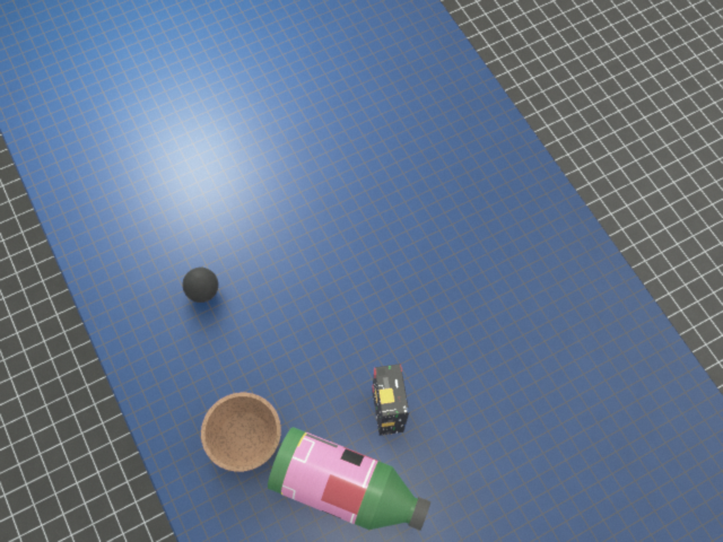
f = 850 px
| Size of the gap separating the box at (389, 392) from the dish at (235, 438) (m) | 0.101 |
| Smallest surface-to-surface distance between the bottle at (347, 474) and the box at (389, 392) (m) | 0.032 |
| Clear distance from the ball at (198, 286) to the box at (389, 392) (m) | 0.203 |
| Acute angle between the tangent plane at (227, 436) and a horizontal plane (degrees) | 0 |
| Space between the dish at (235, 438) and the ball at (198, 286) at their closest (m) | 0.116 |
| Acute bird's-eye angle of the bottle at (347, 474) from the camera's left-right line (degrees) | 21 |
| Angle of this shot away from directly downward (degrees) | 23 |
